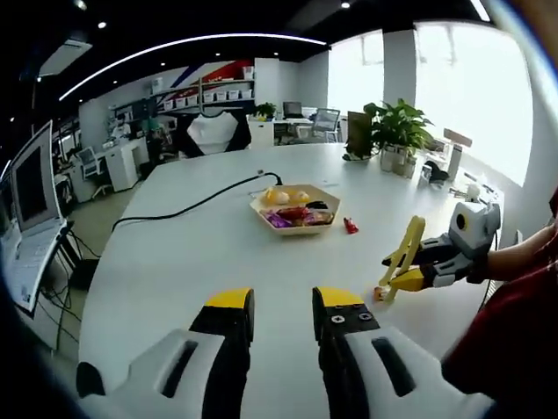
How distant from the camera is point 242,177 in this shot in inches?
25.93

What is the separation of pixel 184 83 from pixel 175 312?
5.35 m

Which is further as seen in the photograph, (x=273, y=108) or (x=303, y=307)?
(x=273, y=108)

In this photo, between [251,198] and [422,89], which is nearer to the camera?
[251,198]

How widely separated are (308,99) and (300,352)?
16.665 ft

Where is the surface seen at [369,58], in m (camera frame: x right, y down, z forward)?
(1.532, -2.601, 2.084)

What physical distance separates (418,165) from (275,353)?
120.5cm

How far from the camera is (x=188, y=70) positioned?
11.242ft

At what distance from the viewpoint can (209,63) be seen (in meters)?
3.51

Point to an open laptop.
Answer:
(29,219)

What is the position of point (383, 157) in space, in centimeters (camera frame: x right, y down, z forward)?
(48.7, -24.2, 74.0)

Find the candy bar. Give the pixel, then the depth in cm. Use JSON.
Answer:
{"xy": [381, 292], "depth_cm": 23.8}

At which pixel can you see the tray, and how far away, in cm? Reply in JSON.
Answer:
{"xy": [301, 229], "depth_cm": 36.2}

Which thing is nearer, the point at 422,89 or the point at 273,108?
the point at 422,89

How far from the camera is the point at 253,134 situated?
103.50 inches

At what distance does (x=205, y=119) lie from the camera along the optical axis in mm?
988

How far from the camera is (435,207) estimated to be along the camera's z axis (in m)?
0.47

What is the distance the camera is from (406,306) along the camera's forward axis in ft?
0.71

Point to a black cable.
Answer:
(192, 206)

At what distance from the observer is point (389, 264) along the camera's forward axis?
0.771 ft

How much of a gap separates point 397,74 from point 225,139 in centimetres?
260.9
